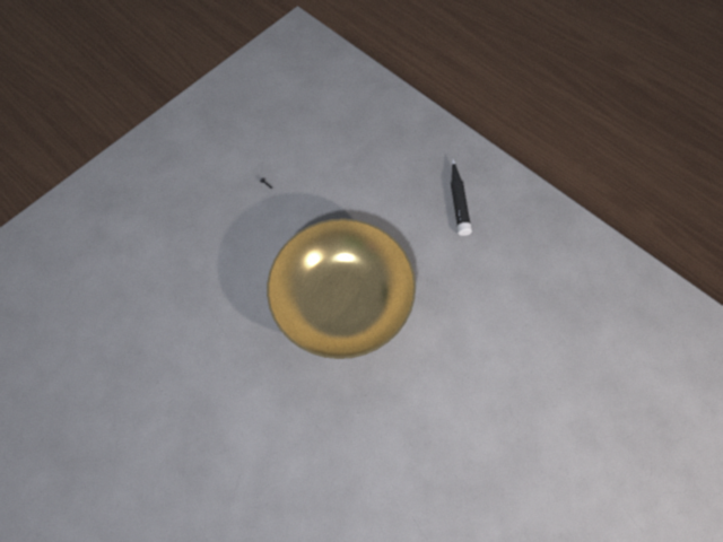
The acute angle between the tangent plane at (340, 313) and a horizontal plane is 0°.
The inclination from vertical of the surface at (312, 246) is 37°.
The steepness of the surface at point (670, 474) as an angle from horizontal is 0°.
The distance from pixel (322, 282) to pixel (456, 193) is 21.0cm.
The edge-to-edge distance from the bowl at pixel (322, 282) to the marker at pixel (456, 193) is 9.3cm.
